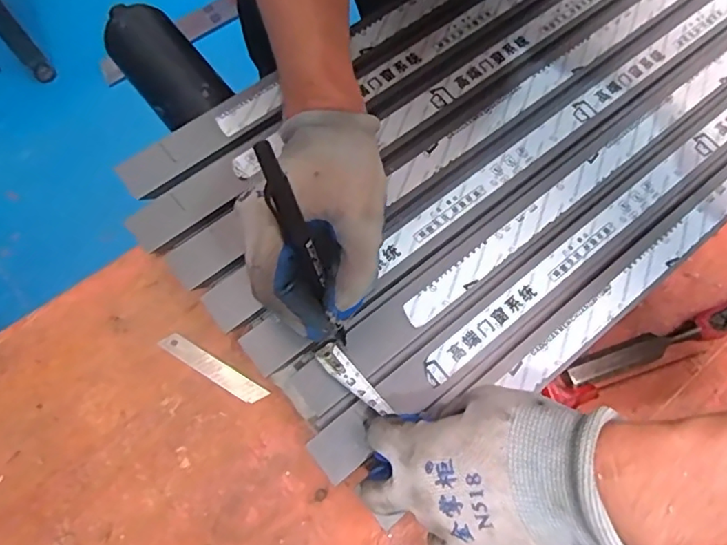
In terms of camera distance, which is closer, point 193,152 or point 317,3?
point 317,3

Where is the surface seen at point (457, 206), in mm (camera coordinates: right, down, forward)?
(72, -50, 417)

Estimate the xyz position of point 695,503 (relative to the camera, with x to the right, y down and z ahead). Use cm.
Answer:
(14.2, 9.9, 22.8)

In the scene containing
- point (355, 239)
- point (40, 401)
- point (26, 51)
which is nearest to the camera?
point (355, 239)

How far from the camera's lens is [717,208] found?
41.8 cm

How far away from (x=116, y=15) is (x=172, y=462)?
388 mm

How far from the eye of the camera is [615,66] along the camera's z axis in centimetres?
46.1

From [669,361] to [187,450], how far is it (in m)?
0.412

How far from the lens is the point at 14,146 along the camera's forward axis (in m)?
1.380

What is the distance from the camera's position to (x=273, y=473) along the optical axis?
0.438 m

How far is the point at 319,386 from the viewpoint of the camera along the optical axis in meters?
0.379

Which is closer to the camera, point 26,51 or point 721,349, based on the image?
point 721,349

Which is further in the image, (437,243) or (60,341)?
(60,341)

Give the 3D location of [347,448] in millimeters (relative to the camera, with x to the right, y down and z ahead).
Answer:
(-10, 115, 359)

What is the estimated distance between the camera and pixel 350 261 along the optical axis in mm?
323

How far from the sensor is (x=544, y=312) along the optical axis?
393mm

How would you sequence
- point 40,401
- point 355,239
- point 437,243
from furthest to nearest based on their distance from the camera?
point 40,401 → point 437,243 → point 355,239

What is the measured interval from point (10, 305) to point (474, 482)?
1294 millimetres

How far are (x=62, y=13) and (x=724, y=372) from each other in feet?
5.648

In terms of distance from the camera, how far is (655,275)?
0.401 m

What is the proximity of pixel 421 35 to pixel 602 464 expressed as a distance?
0.372 metres

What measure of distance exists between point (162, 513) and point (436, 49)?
0.433 meters

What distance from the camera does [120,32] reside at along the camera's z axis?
490 millimetres
